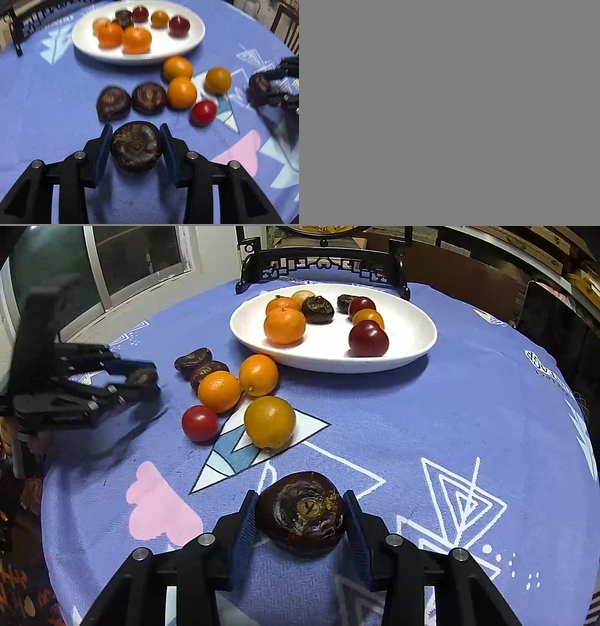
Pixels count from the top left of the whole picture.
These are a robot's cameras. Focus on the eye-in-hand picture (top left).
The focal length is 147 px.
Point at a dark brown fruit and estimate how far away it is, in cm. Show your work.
Location: (136, 146)
Endpoints: (110, 149), (161, 144)
Span in pixels = √((161 - 110)² + (149 - 144)²) = 51 px
Real span ≈ 3.7 cm
Depth = focal length × real span / span in pixels = 147 × 3.7 / 51 = 10.7 cm
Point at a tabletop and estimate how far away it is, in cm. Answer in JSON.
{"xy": [19, 82], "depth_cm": 21.9}
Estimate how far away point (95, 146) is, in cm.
8.8
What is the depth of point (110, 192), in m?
0.113
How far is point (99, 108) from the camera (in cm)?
15.4
